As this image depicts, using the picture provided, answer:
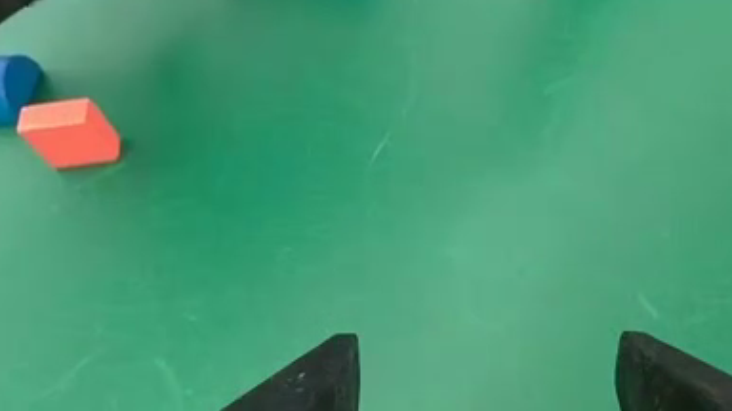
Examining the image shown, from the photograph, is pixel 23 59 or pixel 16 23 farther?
pixel 16 23

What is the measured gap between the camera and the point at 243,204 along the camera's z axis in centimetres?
29.4

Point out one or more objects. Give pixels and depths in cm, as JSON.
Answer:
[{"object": "red wedge block", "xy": [69, 134], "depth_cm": 29.8}]

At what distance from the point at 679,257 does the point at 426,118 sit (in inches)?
5.27

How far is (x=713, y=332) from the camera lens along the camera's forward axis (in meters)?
0.232

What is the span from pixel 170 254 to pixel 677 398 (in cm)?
24.4

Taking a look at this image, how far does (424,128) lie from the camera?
0.303m

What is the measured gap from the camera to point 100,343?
26.7 centimetres

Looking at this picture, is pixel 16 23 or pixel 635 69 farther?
pixel 16 23

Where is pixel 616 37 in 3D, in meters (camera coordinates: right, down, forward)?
(0.131, -0.088, 0.318)

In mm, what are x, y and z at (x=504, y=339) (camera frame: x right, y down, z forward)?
(56, 54, 243)

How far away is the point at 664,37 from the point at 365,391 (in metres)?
0.236

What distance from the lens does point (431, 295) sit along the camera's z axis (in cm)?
25.7

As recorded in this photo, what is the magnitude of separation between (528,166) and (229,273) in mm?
143

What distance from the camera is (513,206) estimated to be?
0.274 meters

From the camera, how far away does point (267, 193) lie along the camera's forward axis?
0.295 m

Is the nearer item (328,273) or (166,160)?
(328,273)

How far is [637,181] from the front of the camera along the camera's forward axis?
27.2 cm
